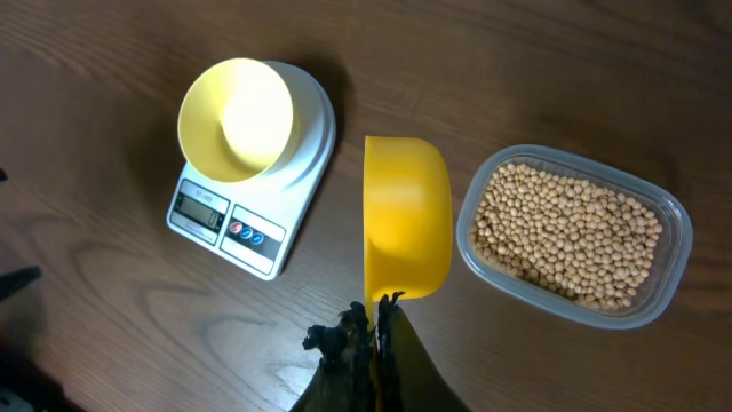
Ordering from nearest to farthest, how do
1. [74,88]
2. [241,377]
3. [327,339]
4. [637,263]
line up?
[327,339] → [637,263] → [241,377] → [74,88]

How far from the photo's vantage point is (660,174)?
0.338m

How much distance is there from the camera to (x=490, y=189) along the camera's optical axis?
0.320m

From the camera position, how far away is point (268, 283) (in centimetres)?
41.0

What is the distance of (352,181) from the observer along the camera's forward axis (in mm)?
400

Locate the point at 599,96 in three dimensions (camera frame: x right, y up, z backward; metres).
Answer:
(0.229, 0.103, -0.355)

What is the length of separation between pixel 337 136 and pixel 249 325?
0.757 ft

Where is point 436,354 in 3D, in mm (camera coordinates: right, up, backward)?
(73, -149, -367)

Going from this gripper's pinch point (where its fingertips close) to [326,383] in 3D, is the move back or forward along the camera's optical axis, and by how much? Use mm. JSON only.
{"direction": "back", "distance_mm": 31}

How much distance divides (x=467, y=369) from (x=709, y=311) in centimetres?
21.5

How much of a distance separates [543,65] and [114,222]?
525mm

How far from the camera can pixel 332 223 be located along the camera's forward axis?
15.78 inches

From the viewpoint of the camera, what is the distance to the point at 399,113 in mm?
395

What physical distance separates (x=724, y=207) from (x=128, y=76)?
0.662 metres

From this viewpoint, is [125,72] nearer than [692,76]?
No

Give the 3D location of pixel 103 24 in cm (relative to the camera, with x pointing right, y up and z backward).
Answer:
(-34.7, 24.0, -49.2)

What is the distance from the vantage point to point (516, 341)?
352 millimetres

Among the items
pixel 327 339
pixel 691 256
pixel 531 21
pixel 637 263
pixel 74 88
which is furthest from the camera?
pixel 74 88

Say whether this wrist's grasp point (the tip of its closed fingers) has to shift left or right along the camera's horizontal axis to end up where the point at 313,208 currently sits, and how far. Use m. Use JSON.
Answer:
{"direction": "left", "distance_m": 0.053}

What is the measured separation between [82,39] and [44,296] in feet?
1.131

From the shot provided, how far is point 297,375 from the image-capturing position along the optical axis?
0.395 meters

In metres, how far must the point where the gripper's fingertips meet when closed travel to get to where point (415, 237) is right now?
0.030

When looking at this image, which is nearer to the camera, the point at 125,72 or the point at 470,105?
the point at 470,105

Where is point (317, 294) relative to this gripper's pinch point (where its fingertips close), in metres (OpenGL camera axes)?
(-0.048, -0.062, -0.303)

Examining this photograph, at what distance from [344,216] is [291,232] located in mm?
59

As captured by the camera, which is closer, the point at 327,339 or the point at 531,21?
the point at 327,339

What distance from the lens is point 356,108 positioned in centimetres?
40.6
